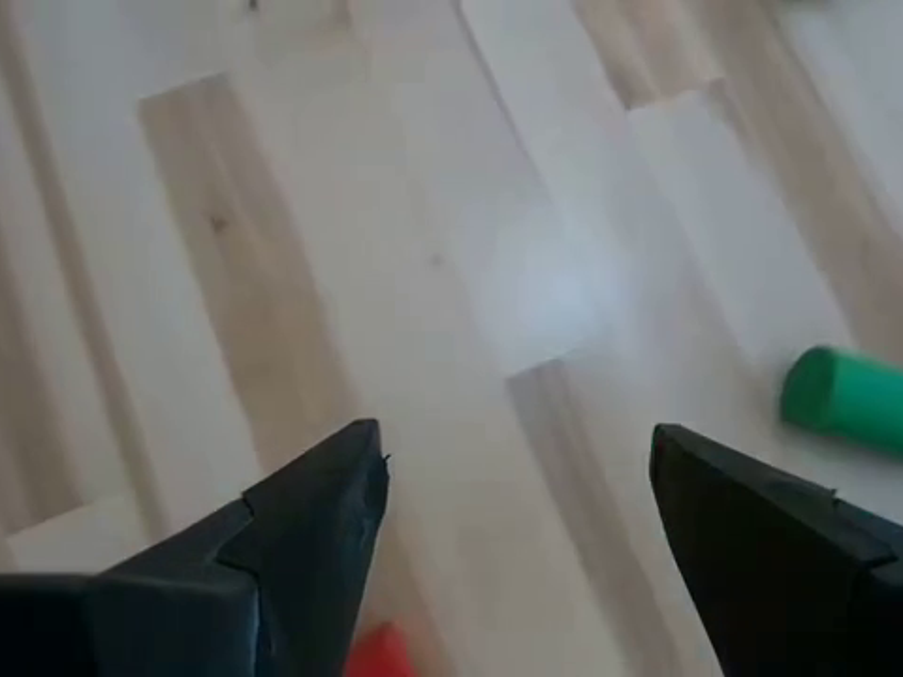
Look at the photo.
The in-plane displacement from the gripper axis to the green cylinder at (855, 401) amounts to 116 millimetres to the right and 32 millimetres down.
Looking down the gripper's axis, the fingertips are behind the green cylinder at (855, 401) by 83 millimetres.
